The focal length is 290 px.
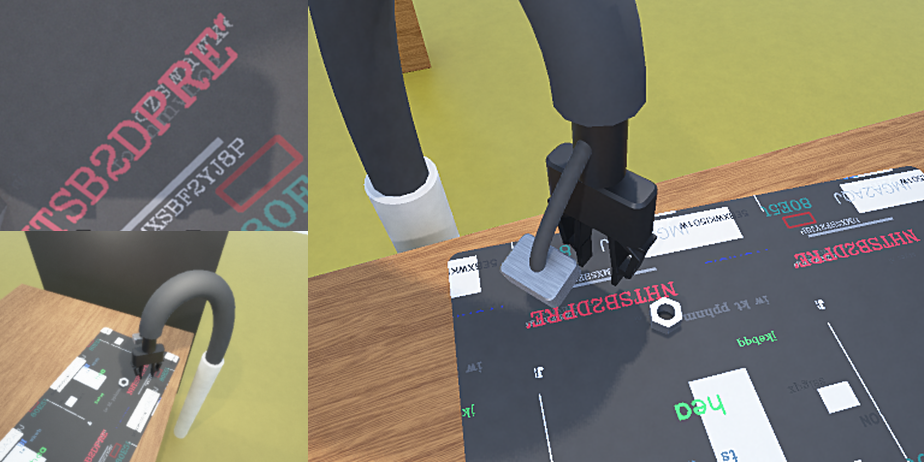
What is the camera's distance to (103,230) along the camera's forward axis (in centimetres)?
14.5

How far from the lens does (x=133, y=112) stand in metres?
0.128

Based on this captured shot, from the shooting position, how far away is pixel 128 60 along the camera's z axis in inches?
4.77

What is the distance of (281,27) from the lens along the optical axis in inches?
4.75

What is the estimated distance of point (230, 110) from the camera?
0.130 meters

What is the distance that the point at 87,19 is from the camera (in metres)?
0.115

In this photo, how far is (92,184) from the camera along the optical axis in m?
0.138

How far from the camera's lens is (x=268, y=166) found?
139 millimetres

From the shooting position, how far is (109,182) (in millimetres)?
138
